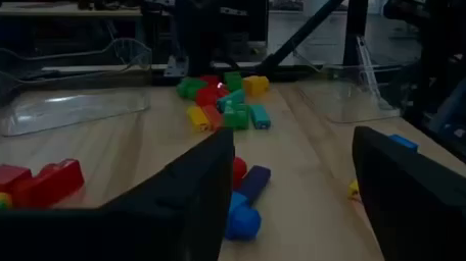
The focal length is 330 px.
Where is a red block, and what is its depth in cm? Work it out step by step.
Pixel: (57, 181)
Endpoints: (39, 173), (57, 201)
Apparent size = √((57 − 39)² + (201 − 173)²) = 33 px
Physical size ≈ 3.7 cm
Distance from the camera = focal length × physical size ÷ apparent size = 330 × 3.7 ÷ 33 = 37.0 cm
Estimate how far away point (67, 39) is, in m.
3.463
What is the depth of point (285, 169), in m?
0.437
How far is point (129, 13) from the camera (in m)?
2.774
